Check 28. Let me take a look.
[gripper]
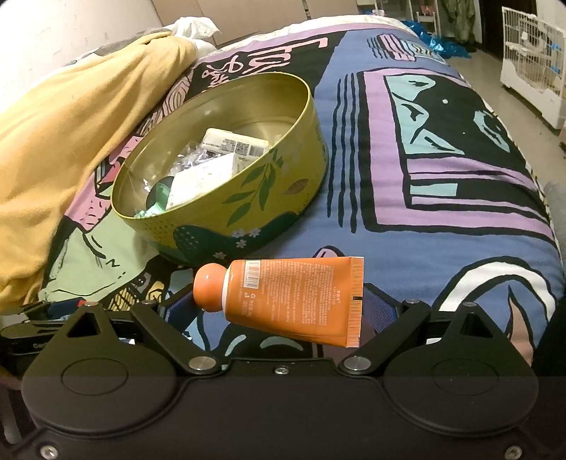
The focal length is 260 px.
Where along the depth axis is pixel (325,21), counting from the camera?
0.696m
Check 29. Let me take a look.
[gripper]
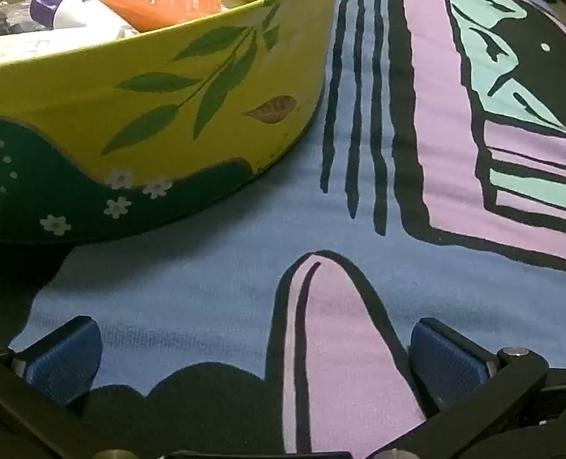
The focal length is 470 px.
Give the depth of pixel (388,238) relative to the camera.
0.188m
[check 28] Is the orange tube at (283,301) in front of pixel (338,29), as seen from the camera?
yes
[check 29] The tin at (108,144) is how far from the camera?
0.150m
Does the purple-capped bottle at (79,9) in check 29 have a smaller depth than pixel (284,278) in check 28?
no
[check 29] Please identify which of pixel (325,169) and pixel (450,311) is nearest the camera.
pixel (450,311)
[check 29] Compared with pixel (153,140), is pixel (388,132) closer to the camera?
no
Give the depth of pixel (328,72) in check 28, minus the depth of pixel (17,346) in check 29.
0.295m
